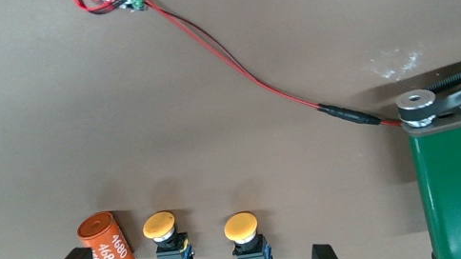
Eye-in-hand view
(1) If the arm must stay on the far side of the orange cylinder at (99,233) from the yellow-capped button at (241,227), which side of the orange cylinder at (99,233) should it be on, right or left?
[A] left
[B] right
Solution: A
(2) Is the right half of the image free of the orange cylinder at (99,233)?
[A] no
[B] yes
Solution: B
